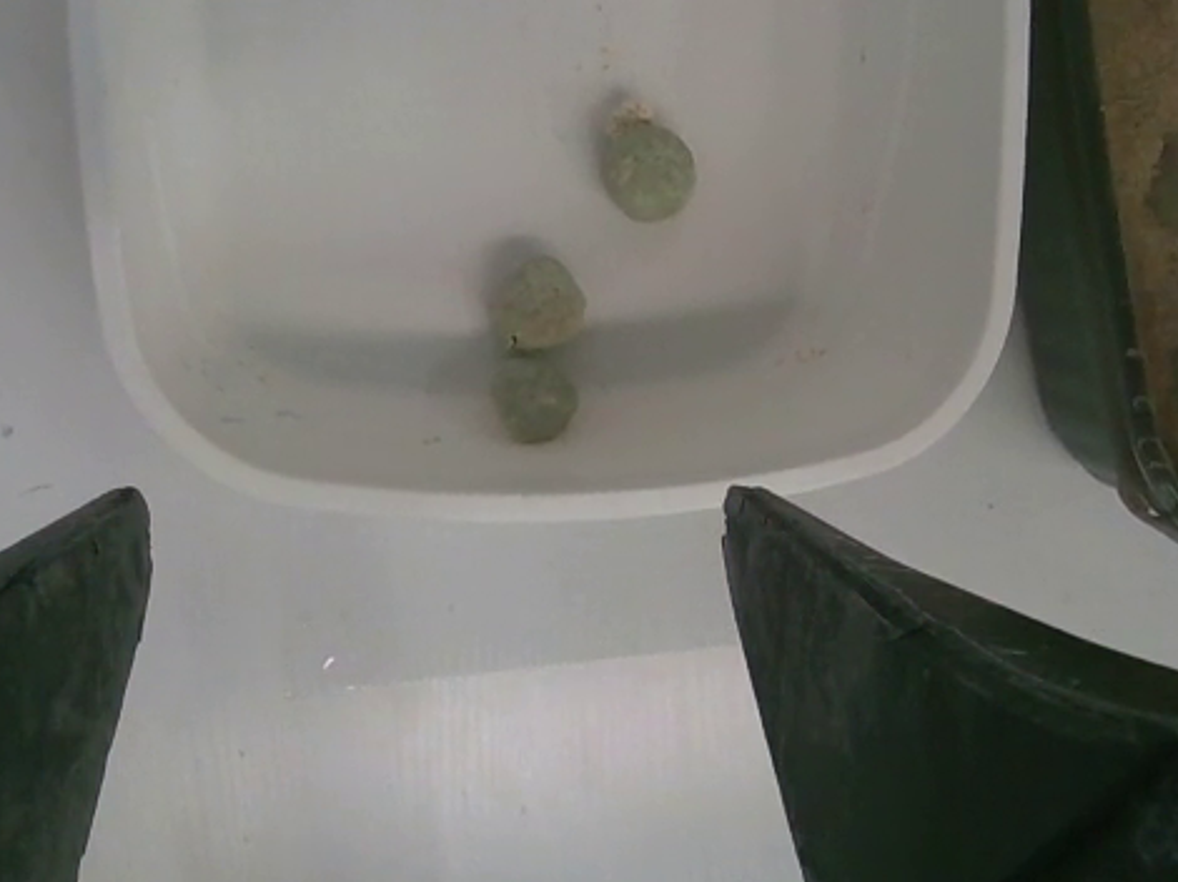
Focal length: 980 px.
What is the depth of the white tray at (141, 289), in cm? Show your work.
Actual span ≈ 27.4 cm
Edges: (81, 154), (1021, 154)
Apparent span = 1021 − 81 = 940 px
Depth = focal length × actual span / apparent span = 980 × 27.4 / 940 = 28.6 cm
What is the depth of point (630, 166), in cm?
34.0
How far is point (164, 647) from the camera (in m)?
0.338
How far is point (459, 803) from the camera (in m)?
0.360
